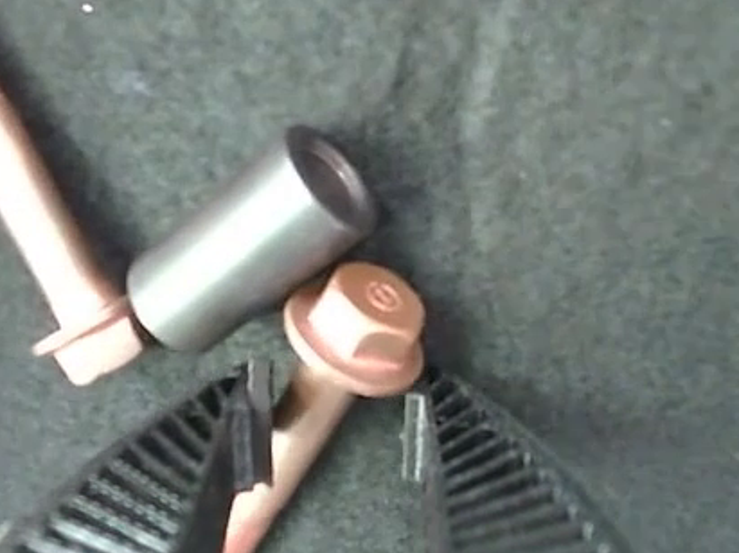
Wider than 3 cm? I mean the short grey metal sleeve at pixel (274, 227). Answer in JSON.
Answer:
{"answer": false}
I'd like the distance from the camera to the copper bolt at pixel (97, 340). In centimetres, please. Answer in JSON.
Answer:
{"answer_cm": 13.2}
The copper bolt at pixel (97, 340) to the short grey metal sleeve at pixel (274, 227), how far (centimetres)? Answer in JSON.
Answer:
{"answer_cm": 4.1}
From this vantage point, how far off is the short grey metal sleeve at pixel (274, 227) (centimetres)? Answer in JSON.
Answer:
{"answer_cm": 11.1}
Tell me the actual length of the short grey metal sleeve at pixel (274, 227). In centimetres, please. Answer in JSON.
Answer:
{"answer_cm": 4.0}
